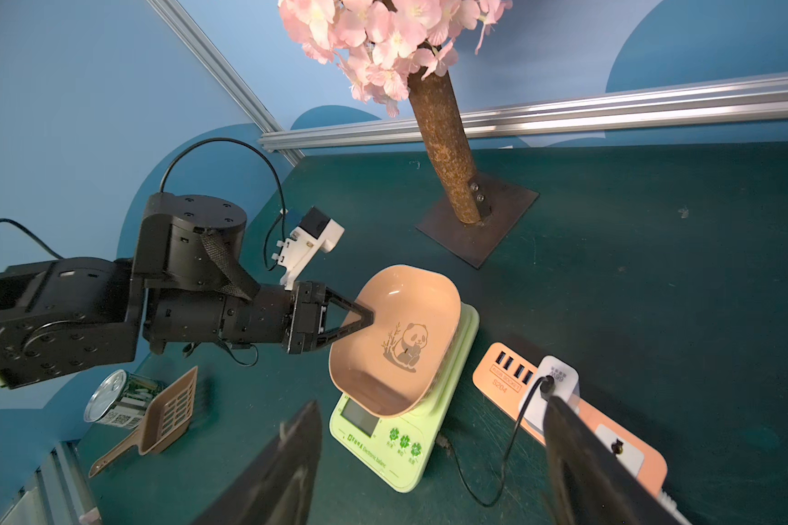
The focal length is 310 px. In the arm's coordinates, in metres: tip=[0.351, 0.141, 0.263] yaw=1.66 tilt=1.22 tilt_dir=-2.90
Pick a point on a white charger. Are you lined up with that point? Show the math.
White charger: at (567, 386)
Going straight down, the gripper lands at: (539, 499)
Gap right in the picture ≈ 0.044 m
Gap up in the picture ≈ 0.058 m
Picture right, in the arm's axes = (cos(yaw), sin(yaw)) = (cos(1.66), sin(1.66)) = (-0.089, 0.996)
Picture up, in the arm's axes = (-sin(yaw), cos(yaw)) = (-0.996, -0.089)
Move = gap right × picture right + gap up × picture up = 0.044 × (-0.089, 0.996) + 0.058 × (-0.996, -0.089) = (-0.062, 0.039) m
Target = tip + move = (0.351, 0.141) + (-0.062, 0.039) = (0.289, 0.180) m
Length of the move = √((-0.062)² + 0.039²) = 0.073 m
Lined up (within 0.02 m)? 0.073 ≥ 0.02, so no
